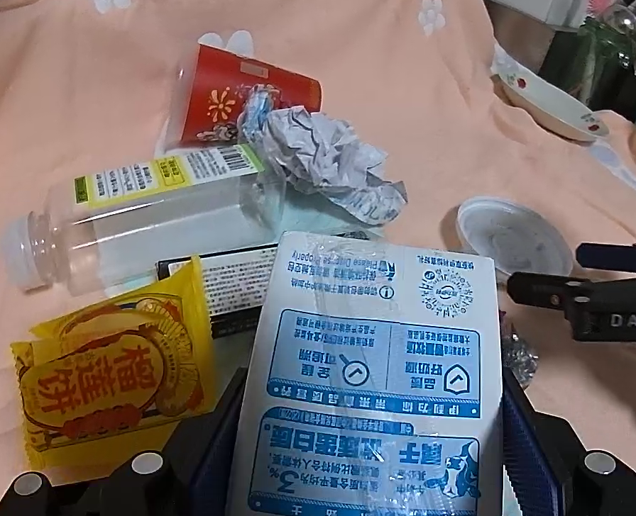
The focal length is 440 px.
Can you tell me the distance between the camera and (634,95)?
57.1 cm

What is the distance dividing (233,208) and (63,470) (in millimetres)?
197

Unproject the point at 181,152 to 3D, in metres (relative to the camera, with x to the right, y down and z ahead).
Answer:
(-0.111, -0.084, 0.333)

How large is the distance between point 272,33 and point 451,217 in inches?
10.00

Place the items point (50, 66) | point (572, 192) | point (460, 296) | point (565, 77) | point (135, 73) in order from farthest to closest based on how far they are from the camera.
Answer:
point (565, 77) > point (572, 192) > point (135, 73) > point (50, 66) > point (460, 296)

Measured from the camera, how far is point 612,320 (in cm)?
15.7

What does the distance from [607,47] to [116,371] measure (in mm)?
806

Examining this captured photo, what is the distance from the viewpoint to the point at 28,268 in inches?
7.62

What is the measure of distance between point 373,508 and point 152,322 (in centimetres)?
11.9

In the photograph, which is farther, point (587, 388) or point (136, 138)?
point (136, 138)

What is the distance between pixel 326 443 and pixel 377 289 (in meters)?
0.043

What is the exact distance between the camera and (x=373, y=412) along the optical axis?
97 millimetres

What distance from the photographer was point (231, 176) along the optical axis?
231mm

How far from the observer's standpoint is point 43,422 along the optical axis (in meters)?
0.137

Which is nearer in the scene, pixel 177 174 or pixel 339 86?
pixel 177 174

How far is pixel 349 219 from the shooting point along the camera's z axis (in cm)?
29.8

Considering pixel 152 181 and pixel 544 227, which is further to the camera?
pixel 544 227

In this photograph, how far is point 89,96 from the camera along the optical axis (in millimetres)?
293

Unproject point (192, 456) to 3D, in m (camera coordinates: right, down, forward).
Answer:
(-0.027, 0.040, 0.081)

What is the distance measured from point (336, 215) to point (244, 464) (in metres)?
0.224

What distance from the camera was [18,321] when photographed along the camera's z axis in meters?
0.200

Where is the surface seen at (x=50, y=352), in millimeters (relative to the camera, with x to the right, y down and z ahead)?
(-102, 34, 140)

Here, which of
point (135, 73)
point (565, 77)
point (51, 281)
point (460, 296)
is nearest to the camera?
point (460, 296)
